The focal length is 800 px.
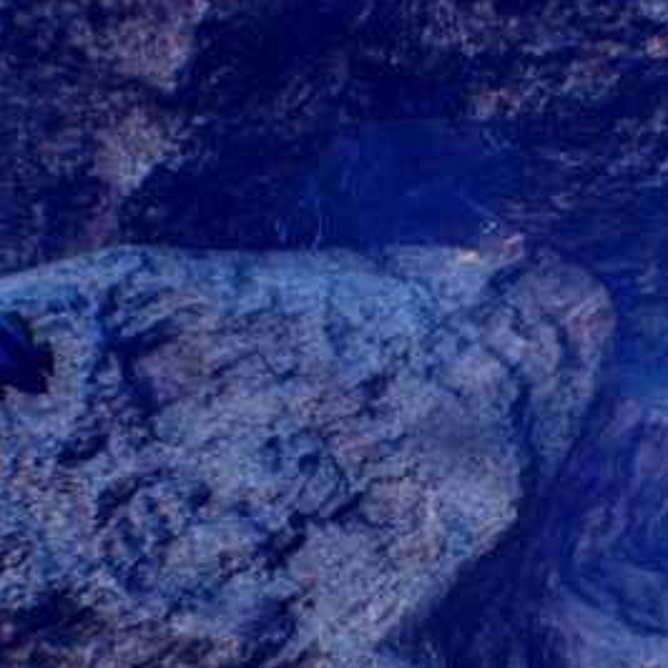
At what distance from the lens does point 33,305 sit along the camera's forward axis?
348 cm

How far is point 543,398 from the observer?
15.8 feet

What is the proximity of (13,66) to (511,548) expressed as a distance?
3.26 metres

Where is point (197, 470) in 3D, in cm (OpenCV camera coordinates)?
(-63, 66, 377)

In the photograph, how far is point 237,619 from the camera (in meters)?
3.60

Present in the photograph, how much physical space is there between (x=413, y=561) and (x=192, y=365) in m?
1.45

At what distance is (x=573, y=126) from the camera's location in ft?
14.1

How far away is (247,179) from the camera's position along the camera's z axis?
4.22 metres

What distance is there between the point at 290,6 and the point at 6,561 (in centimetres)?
267

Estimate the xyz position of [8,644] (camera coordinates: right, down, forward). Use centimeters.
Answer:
(-143, 137, 345)

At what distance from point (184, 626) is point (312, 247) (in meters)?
2.31

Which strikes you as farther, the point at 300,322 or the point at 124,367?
the point at 300,322

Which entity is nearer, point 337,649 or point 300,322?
point 337,649

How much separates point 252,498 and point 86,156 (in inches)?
68.1

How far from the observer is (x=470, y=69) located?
4143mm

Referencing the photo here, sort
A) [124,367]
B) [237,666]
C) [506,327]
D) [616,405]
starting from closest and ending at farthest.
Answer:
[237,666], [124,367], [506,327], [616,405]

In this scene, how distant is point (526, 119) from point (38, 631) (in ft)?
11.0

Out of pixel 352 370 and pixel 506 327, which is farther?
pixel 506 327

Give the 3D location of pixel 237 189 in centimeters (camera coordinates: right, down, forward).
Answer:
(-45, -65, 422)

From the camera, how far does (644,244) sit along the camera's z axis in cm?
520

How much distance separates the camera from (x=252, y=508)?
3.79 metres

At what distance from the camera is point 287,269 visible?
4.56 m

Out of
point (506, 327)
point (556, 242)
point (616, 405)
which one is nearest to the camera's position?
point (506, 327)
